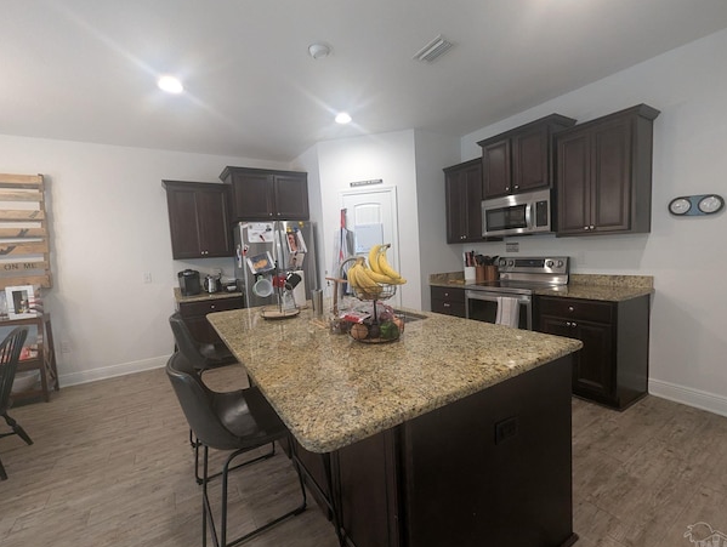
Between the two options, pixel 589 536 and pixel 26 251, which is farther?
pixel 26 251

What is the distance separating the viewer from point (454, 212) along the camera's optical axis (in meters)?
3.86

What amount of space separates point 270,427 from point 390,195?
3026 millimetres

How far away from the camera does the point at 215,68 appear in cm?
231

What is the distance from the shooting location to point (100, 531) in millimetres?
1618

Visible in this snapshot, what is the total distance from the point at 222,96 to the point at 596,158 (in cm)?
311

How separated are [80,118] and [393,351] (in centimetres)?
365

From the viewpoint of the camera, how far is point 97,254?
12.1 feet

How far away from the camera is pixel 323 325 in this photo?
181 cm

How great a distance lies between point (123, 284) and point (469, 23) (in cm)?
429

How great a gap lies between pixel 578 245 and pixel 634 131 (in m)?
1.03

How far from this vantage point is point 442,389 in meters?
0.91

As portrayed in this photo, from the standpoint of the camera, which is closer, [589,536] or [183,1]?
[589,536]

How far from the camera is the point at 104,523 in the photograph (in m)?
1.67

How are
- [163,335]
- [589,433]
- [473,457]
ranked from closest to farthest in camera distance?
[473,457], [589,433], [163,335]

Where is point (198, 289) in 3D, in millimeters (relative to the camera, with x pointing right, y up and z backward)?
(-2063, -198, -4040)

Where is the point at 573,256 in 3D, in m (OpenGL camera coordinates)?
(2.01, 0.16, -3.09)

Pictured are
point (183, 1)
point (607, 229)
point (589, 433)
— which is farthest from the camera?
point (607, 229)

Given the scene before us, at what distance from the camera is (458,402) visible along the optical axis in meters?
1.00

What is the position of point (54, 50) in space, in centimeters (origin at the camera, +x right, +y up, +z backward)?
(-195, 140, -203)

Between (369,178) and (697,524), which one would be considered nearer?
(697,524)

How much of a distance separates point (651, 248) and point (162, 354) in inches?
203

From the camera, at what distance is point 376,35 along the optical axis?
6.74 feet
